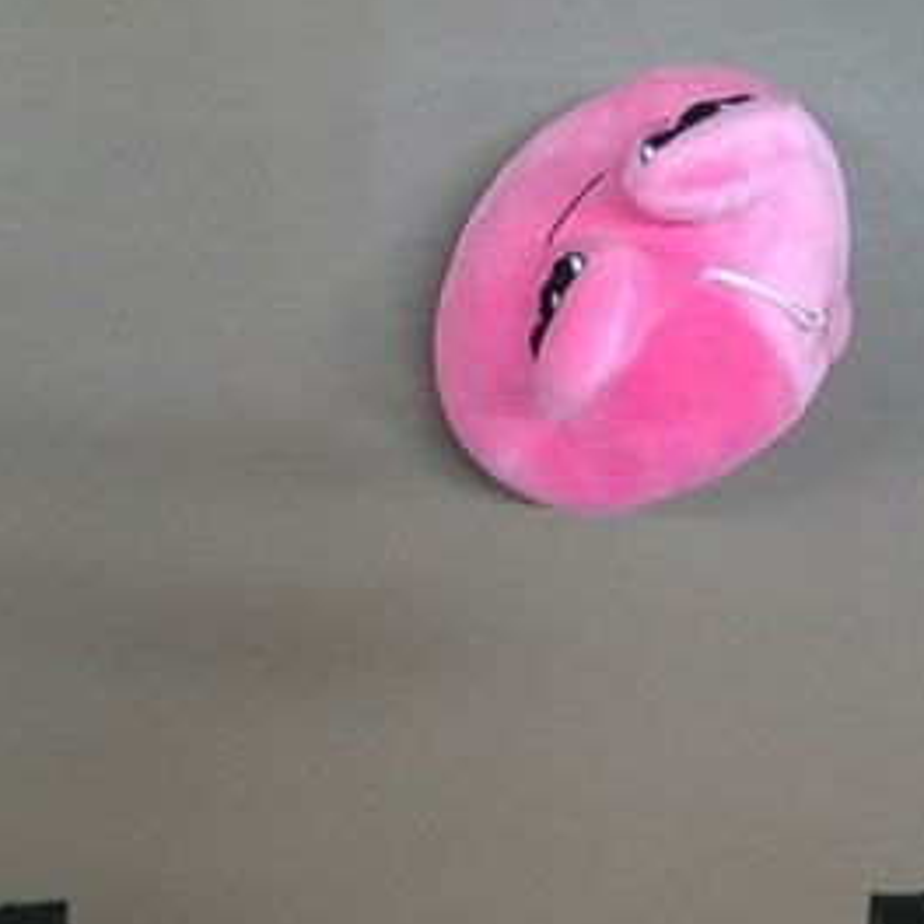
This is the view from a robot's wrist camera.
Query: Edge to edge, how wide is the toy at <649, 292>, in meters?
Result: 0.162 m
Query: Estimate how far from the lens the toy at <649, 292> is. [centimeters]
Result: 45.8 cm
